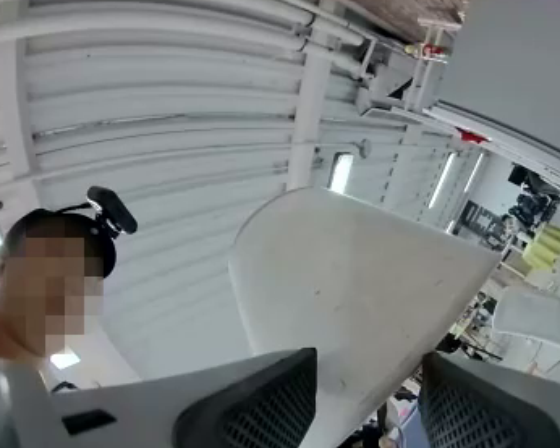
(1) In three-dimensional space, how far apart are the spot at pixel (x=426, y=46) and the spot at pixel (x=478, y=220)? Give it in meters. Number only.
Solution: 4.50
(2) Does the spot at pixel (x=407, y=70) appear closer to the camera than the spot at pixel (x=478, y=220) in this picture? Answer yes or no.
Solution: Yes
(3) Quick one: the spot at pixel (x=264, y=33) or the spot at pixel (x=426, y=46), which is farther out from the camera?
Solution: spot at pixel (x=264, y=33)
